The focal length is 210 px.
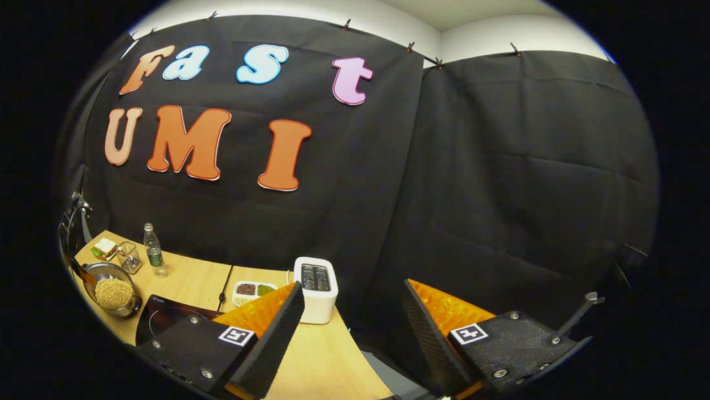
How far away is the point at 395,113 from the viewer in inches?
32.60

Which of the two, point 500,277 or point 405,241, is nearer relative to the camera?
point 500,277

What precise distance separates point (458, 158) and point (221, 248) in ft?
3.44

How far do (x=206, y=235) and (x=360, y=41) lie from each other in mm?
1188

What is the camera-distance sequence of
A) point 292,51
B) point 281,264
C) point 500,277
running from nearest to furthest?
point 500,277
point 292,51
point 281,264

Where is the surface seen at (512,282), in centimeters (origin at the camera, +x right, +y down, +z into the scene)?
(47.2, 28.6, 43.4)

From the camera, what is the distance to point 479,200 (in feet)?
1.97

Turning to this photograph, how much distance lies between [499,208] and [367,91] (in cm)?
71.7

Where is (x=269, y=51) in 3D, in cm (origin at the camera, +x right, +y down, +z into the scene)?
(-34.1, -66.4, 55.5)

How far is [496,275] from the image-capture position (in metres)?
0.49

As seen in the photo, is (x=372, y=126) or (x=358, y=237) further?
(x=358, y=237)

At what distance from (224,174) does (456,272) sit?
92.0cm

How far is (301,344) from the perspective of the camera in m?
0.40

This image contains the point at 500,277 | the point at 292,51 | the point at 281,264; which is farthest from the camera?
the point at 281,264

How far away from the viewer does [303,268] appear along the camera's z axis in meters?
0.57

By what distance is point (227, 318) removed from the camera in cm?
7.9

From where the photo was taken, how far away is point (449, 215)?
702mm

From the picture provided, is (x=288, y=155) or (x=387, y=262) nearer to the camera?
(x=288, y=155)

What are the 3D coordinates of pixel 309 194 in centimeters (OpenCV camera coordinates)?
(-17.8, -2.5, 78.6)

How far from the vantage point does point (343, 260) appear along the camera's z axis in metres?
0.93

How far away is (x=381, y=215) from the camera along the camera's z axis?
955 mm

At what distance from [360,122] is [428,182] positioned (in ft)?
1.31

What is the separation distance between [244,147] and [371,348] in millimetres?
1328
